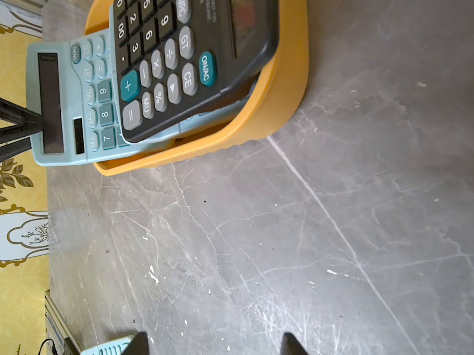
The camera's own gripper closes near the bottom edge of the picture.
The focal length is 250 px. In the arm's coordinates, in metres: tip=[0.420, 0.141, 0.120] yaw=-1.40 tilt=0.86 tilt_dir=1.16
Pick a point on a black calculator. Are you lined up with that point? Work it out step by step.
Black calculator: at (196, 32)
Where the gripper would land, going straight down: (324, 275)
Error right in the image ≈ -0.051 m
Error up in the image ≈ 0.147 m
Image right, in the arm's axes = (cos(yaw), sin(yaw)) = (cos(-1.40), sin(-1.40)) = (0.170, -0.985)
Image up, in the arm's axes = (-sin(yaw), cos(yaw)) = (0.985, 0.170)
Move = error right × image right + error up × image up = -0.051 × (0.170, -0.985) + 0.147 × (0.985, 0.170) = (0.136, 0.075) m
Target = tip + move = (0.420, 0.141) + (0.136, 0.075) = (0.556, 0.216) m
Length of the move = √(0.136² + 0.075²) = 0.155 m
Lined up (within 0.02 m)? 0.155 ≥ 0.02, so no
